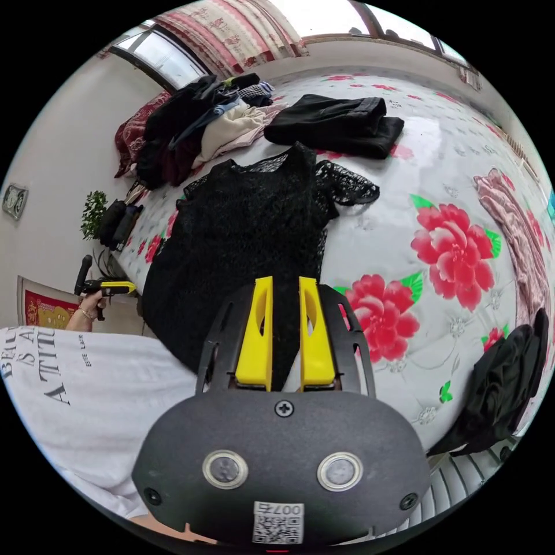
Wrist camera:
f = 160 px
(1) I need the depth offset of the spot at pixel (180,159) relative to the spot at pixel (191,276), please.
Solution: ~6.9 inches
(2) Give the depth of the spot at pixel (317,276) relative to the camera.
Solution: ~10.6 inches
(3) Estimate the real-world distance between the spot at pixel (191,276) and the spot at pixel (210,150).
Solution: ~22.5 inches
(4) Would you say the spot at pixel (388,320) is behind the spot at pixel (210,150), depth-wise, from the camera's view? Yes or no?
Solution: no
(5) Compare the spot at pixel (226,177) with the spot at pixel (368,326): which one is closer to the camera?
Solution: the spot at pixel (368,326)
